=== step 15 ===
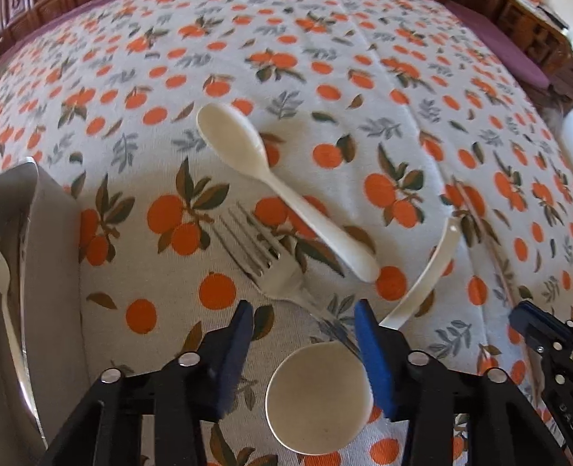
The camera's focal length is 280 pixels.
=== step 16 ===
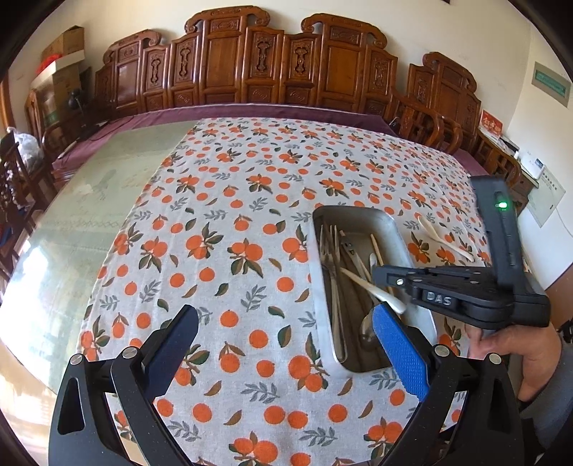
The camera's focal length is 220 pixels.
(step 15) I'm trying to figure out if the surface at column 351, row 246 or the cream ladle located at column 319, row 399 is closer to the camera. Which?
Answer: The cream ladle located at column 319, row 399.
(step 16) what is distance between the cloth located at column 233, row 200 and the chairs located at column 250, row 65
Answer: 113.7cm.
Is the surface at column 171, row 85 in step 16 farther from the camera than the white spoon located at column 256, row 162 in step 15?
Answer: Yes.
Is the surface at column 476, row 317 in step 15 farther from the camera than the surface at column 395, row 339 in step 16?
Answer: Yes.
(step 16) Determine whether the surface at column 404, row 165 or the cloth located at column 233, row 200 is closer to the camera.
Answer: The cloth located at column 233, row 200.
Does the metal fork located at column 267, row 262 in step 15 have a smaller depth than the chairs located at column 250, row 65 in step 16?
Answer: Yes.
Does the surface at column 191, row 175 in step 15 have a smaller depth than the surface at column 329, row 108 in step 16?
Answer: Yes.
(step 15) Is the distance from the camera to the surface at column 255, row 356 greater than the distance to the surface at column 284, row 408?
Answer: Yes.
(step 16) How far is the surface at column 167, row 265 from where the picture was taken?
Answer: 27.0cm.
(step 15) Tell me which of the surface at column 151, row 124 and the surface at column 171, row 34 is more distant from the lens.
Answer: The surface at column 171, row 34.
